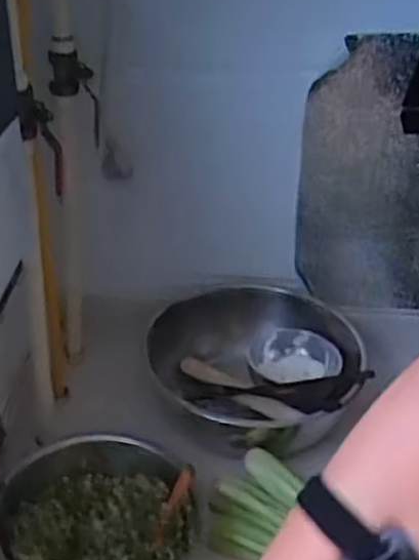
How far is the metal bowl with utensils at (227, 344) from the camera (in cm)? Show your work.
Opposite edges: (151, 371), (359, 334)
Real size: about 27.3 cm
Apparent size = sqrt((359 - 151)^2 + (371 - 334)^2) = 211 px
Focal length: about 770 px
Depth = focal length * real size / apparent size = 770 * 27.3 / 211 = 99.6 cm
